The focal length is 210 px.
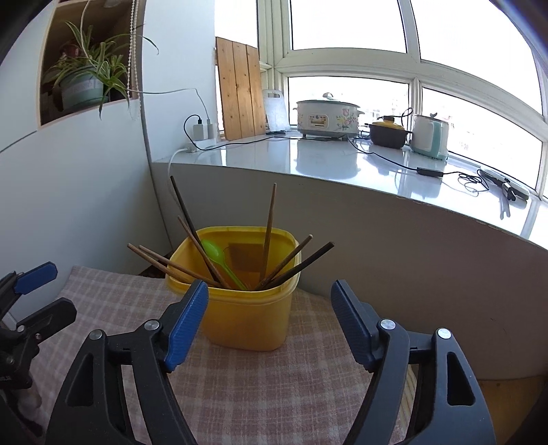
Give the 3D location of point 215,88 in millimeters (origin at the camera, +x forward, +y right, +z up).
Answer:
(616, -193, 496)

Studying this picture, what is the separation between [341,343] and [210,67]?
84.0 centimetres

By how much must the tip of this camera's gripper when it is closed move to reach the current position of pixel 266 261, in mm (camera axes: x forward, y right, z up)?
(131, -5, -5)

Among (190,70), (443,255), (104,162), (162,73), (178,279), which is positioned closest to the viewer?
(178,279)

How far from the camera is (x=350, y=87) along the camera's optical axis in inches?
30.78

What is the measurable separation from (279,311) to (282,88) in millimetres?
1078

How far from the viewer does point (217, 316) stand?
20.2 centimetres

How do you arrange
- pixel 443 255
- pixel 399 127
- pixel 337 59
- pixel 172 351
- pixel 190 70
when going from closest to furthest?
1. pixel 172 351
2. pixel 443 255
3. pixel 190 70
4. pixel 399 127
5. pixel 337 59

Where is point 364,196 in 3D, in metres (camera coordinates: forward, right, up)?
(0.269, 0.132, 0.044)

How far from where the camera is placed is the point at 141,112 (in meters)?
0.437

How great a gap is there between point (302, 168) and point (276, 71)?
866 millimetres

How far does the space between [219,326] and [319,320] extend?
155 mm

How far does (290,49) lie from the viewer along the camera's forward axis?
30.27 inches

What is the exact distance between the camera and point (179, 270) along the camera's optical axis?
0.217 meters

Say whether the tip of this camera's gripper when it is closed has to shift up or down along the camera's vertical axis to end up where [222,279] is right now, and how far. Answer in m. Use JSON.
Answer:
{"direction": "down", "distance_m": 0.032}

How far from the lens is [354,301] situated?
0.086m

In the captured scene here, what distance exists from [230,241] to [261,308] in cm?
11.8

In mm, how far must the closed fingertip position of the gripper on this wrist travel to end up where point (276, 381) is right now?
174

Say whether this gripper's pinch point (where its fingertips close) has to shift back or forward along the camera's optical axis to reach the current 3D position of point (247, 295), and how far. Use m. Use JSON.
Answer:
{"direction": "forward", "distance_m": 0.044}

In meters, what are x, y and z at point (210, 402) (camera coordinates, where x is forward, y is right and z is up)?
(0.184, -0.072, -0.214)

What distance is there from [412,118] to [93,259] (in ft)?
4.046

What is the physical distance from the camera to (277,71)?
86.2 centimetres

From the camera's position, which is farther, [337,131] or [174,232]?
[337,131]

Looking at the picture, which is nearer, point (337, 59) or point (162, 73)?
point (162, 73)

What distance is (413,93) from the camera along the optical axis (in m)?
0.616

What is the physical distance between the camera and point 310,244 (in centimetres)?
35.2

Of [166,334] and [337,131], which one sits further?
[337,131]
